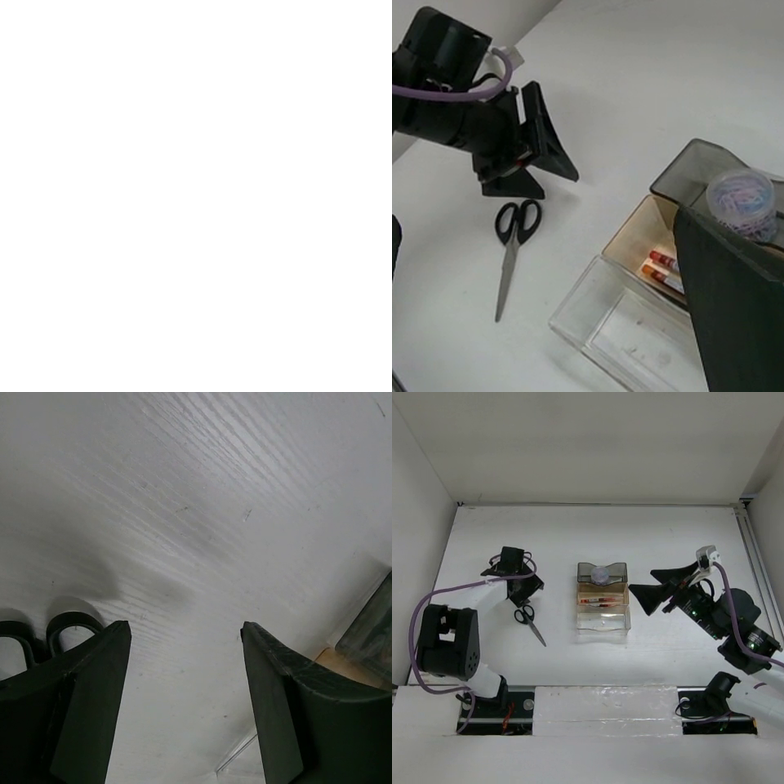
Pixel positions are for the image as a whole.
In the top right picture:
gap fingertips the amber bin at (638,229): 13.2 inches
